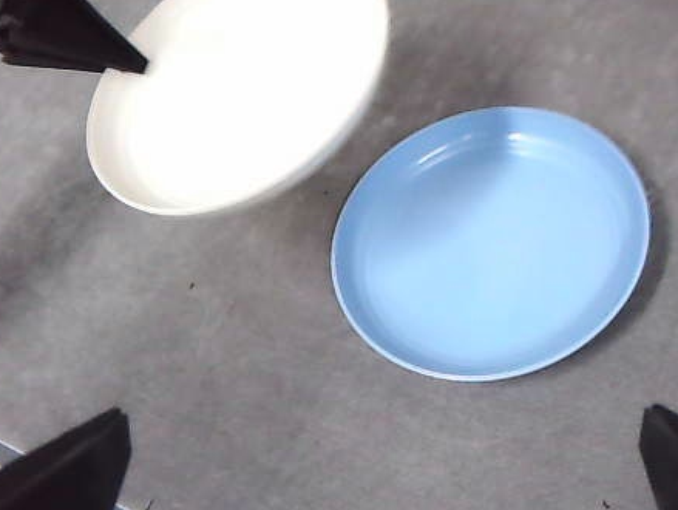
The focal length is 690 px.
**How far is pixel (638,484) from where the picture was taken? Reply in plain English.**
The photo places pixel (638,484) at a depth of 35.1 cm.

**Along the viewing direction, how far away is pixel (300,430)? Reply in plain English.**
The camera sees pixel (300,430) at a depth of 43.5 cm.

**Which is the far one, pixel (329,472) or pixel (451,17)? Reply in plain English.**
Between pixel (329,472) and pixel (451,17), the more distant from the lens is pixel (451,17).

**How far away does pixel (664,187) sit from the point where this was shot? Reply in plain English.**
From the look of it, pixel (664,187) is 43.0 cm from the camera.

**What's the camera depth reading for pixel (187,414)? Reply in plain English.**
The camera is separated from pixel (187,414) by 47.0 cm.

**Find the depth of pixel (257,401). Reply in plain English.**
The depth of pixel (257,401) is 45.6 cm.

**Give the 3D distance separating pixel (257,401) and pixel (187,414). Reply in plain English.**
Between pixel (257,401) and pixel (187,414), the distance is 5.0 cm.

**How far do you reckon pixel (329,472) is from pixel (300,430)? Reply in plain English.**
The straight-line distance between pixel (329,472) and pixel (300,430) is 3.4 cm.

